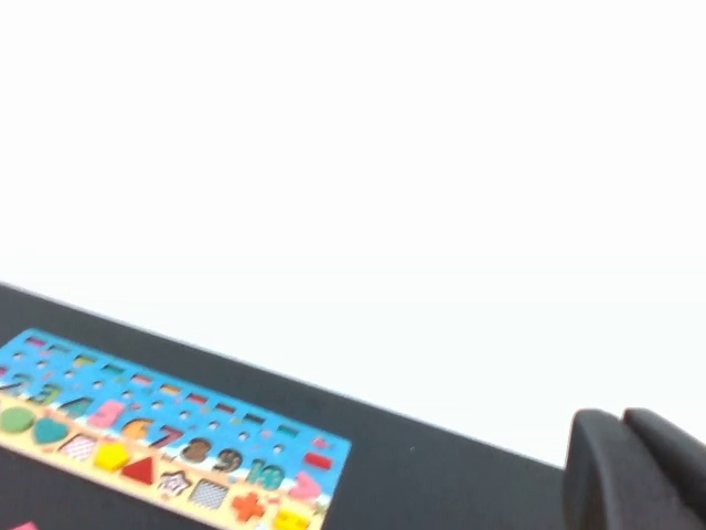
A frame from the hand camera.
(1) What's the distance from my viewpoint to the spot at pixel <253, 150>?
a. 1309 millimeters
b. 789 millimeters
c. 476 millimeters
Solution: b.
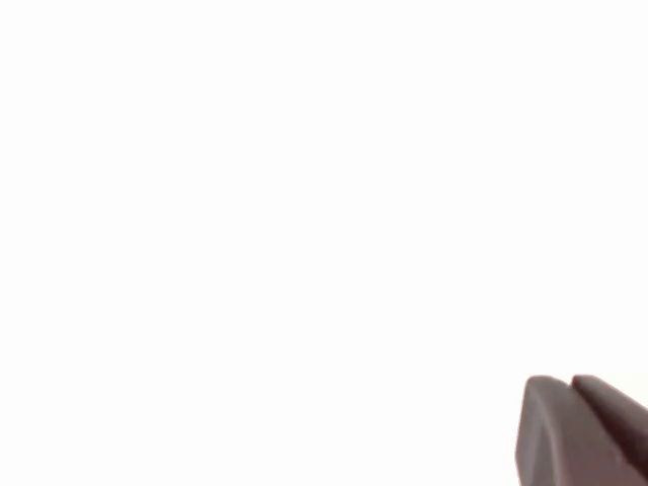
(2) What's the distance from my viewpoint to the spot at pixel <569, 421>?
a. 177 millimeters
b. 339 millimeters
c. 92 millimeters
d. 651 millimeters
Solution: c.
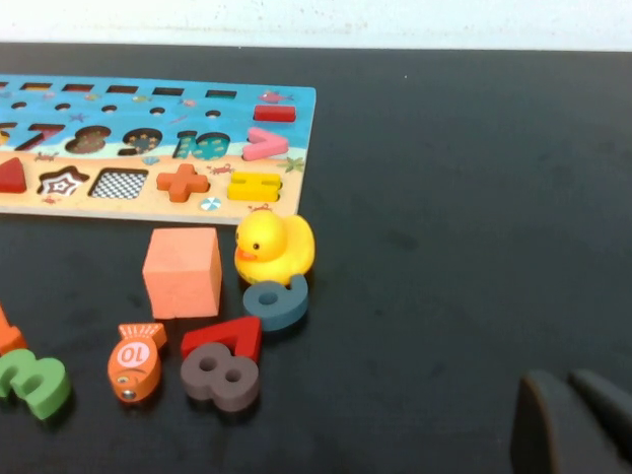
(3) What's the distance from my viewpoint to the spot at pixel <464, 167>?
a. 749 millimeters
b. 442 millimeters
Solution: b.
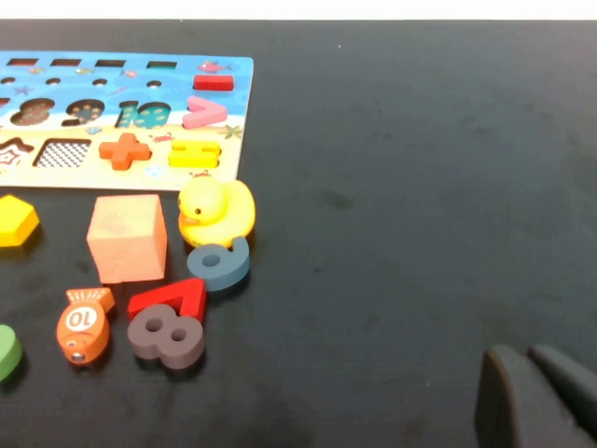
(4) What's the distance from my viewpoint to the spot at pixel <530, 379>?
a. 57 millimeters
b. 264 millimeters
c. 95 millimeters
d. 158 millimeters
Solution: c.
